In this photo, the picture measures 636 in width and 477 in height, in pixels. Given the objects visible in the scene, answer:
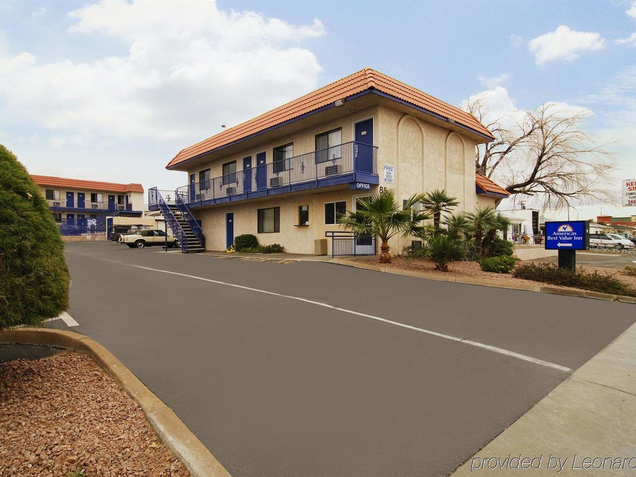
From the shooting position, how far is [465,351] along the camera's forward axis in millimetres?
5032

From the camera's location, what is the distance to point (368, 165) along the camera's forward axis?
16543 mm

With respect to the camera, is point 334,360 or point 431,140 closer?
point 334,360

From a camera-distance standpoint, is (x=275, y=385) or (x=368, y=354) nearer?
(x=275, y=385)

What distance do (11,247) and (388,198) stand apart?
37.7 ft

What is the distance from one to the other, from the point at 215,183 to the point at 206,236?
4.71 metres

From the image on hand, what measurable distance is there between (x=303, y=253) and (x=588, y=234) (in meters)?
12.5

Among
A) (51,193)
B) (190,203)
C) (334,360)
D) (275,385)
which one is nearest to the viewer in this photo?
(275,385)

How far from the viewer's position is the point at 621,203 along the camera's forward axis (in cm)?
2644

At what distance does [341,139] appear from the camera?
59.9 ft

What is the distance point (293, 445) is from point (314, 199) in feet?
55.9

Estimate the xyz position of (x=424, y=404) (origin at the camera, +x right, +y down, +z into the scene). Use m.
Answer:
(0.98, 1.54, 3.50)

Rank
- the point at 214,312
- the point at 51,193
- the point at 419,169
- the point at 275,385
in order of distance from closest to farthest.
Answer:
the point at 275,385, the point at 214,312, the point at 419,169, the point at 51,193

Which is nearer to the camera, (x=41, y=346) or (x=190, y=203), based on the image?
(x=41, y=346)

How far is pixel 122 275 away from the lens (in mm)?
12106

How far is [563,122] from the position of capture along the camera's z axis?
98.8 ft

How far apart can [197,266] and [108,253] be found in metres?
11.9

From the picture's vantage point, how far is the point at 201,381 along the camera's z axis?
12.7ft

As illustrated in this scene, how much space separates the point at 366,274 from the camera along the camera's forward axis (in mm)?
11989

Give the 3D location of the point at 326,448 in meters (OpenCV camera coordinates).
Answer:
(0.06, 1.55, 2.76)

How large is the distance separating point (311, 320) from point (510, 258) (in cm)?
895

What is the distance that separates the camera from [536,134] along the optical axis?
3222 cm

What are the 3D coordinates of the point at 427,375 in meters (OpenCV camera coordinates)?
(1.21, 1.52, 4.20)
